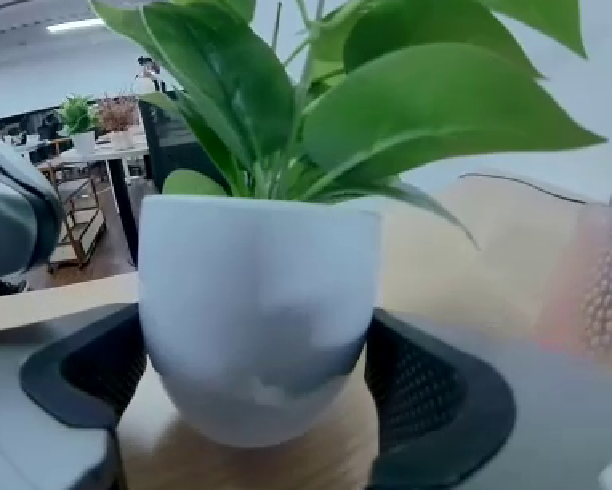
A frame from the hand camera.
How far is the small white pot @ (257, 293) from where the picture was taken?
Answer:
It's about 52 millimetres away.
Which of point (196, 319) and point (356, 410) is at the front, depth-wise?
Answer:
Closer: point (196, 319)
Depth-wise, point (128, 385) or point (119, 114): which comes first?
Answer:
That's point (128, 385).
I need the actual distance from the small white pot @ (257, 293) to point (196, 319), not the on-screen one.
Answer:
16 millimetres
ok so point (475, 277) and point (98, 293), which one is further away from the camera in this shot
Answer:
Probably point (475, 277).
